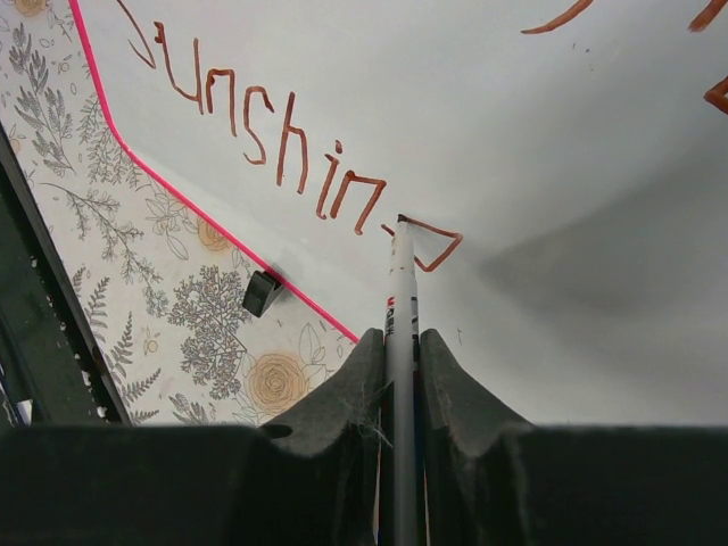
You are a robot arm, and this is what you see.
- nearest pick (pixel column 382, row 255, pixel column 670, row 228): Pixel column 670, row 228.
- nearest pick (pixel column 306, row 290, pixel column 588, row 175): Pixel column 588, row 175.
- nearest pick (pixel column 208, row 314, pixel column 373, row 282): Pixel column 373, row 282.
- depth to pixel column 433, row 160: 0.16 m.
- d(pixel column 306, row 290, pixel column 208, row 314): 0.09 m.
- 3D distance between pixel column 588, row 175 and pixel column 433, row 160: 0.05 m.
